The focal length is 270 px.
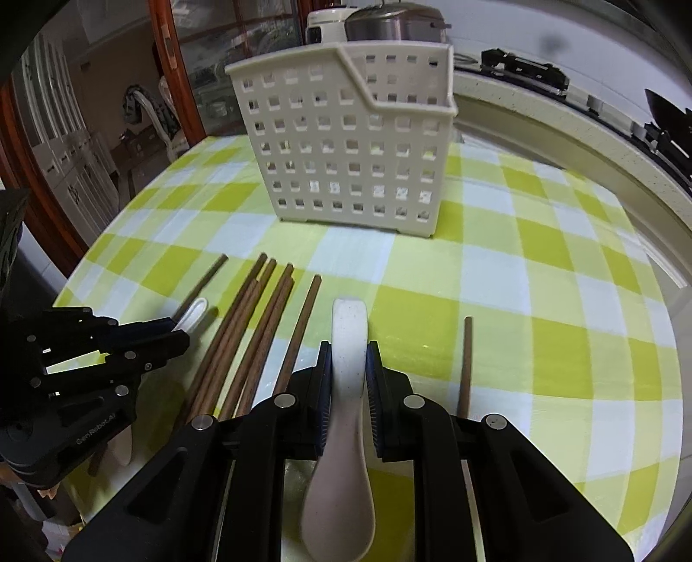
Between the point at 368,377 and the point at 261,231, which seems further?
the point at 261,231

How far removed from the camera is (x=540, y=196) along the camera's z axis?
0.243 metres

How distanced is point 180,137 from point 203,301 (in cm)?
223.5

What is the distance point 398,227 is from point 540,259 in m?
0.130

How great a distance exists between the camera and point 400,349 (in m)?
0.156

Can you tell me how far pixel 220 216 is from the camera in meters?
0.263

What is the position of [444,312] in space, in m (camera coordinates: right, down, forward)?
(0.064, 0.018, 0.168)

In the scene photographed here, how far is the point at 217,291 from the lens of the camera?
0.649 ft

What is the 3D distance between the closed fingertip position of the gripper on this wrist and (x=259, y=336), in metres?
0.070

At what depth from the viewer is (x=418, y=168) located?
160 mm

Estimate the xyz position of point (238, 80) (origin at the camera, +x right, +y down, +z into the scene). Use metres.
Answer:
(-0.075, -0.140, 0.130)

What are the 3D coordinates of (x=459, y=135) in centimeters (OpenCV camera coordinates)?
(22.3, -30.0, 43.9)

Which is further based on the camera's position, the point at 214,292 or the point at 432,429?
the point at 214,292

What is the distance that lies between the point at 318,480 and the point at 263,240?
0.638 ft

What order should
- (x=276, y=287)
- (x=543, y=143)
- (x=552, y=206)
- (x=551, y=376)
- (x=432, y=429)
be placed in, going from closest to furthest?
(x=432, y=429)
(x=551, y=376)
(x=276, y=287)
(x=552, y=206)
(x=543, y=143)

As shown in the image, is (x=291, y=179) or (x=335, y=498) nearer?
(x=335, y=498)

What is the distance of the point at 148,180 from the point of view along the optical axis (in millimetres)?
2388

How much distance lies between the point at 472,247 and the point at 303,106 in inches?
6.52

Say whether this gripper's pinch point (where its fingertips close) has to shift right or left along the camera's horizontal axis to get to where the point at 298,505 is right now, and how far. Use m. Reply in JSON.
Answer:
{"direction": "left", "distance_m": 0.027}

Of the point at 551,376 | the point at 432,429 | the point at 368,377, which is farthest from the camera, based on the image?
the point at 551,376

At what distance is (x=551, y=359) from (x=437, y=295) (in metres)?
0.095

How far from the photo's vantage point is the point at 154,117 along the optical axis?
132.0 cm

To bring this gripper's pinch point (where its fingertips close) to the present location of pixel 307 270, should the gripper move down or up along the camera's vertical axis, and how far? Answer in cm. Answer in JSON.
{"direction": "up", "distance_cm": 4.8}

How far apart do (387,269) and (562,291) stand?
148mm

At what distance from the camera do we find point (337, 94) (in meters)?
0.131

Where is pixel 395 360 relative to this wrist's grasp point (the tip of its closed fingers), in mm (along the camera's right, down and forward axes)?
(27, 8, 23)

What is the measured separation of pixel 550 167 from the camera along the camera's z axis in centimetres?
28.8
